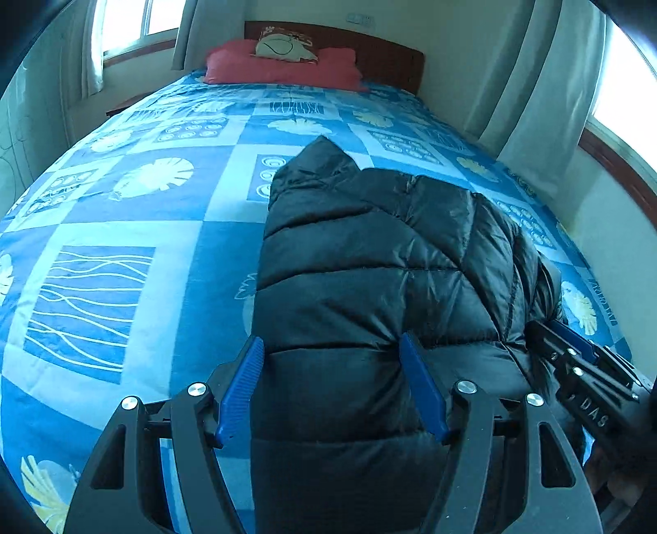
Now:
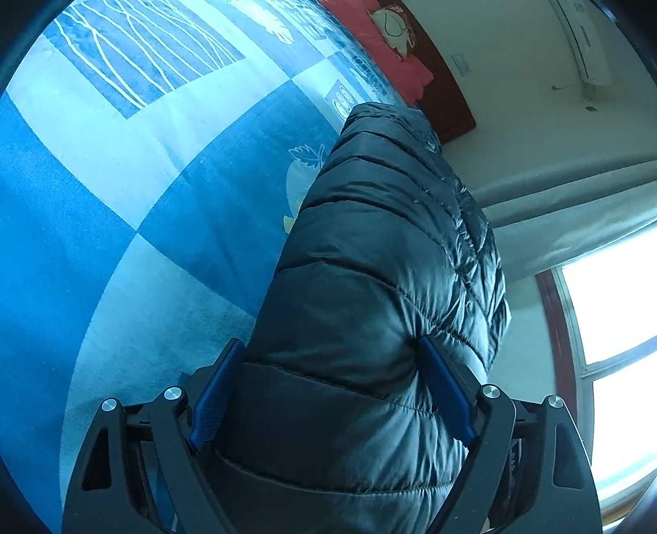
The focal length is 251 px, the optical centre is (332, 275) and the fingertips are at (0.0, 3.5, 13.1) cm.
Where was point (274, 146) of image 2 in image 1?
[219, 306]
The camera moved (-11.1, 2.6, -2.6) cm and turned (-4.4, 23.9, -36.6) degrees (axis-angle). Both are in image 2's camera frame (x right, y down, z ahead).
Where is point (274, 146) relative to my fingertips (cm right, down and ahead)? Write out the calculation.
In image 1: (219, 306)
Lens distortion: large, but it mostly cancels out here
With the camera's turn undone = (219, 306) rotated by (4.4, -23.9, 36.6) degrees = (72, 154)
Parallax in x = 72 - 274 = -202 px
Pixels from centre = 72 - 332 = -260 px
Depth = (focal length * move right - pixels from centre * move ahead) / parallax = (251 * (-11.1) - (-260) * (-2.6)) / (-202) = (-2786.1 - 676) / (-202) = -3462.1 / (-202) = 17.1 cm
Right of the camera ≈ -4.5 cm
Down from the camera ≈ -9.8 cm
From the fingertips = (right, down, depth) - fingertips = (-4.5, -9.8, 17.1) - (0.0, 3.5, 13.1) = (-4.5, -13.3, 4.0) cm
Would the fingertips close on that exact spot? no
